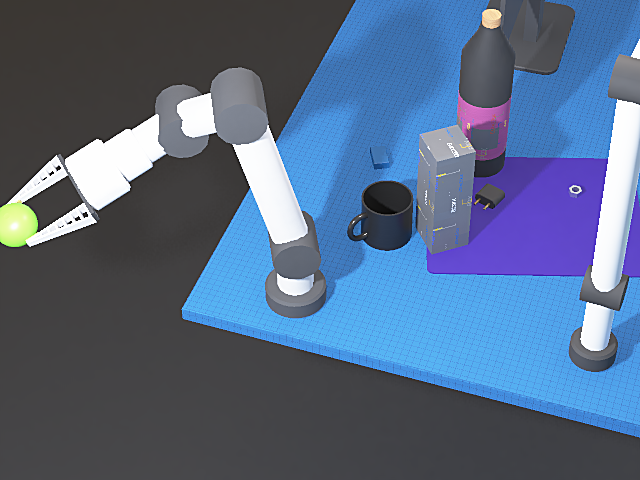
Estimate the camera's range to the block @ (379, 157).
about 2.48 metres

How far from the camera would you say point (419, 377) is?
about 2.17 metres

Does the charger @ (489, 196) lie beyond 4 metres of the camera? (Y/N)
N

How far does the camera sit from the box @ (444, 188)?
about 2.23 metres

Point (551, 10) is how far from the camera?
about 2.79 metres

